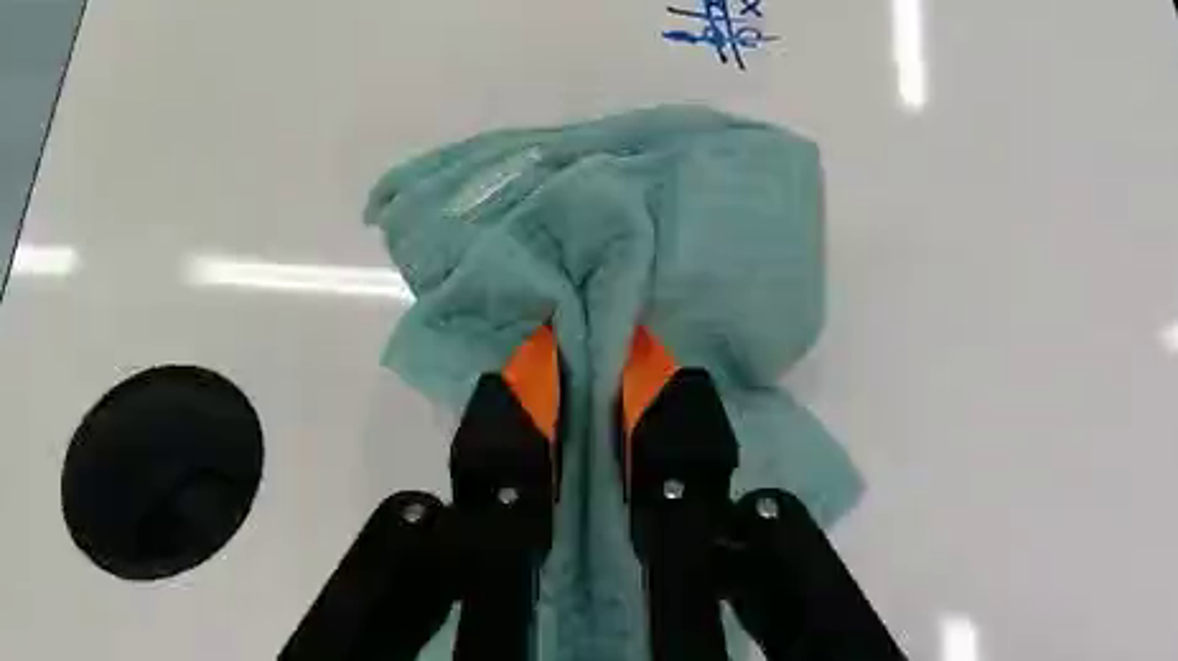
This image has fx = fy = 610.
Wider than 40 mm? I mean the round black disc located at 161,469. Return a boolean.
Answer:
true
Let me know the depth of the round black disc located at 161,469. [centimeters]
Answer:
26.9 cm
